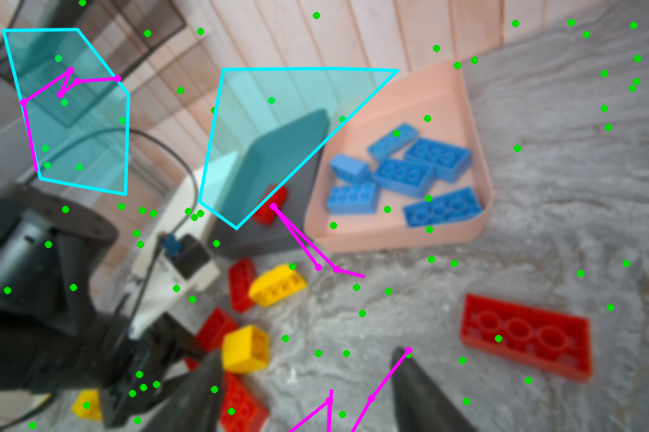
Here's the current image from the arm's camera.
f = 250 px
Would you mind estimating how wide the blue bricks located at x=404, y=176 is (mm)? Roughly 41 mm.
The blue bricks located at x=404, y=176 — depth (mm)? Roughly 289 mm.
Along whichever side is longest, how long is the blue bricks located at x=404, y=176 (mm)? Roughly 69 mm.
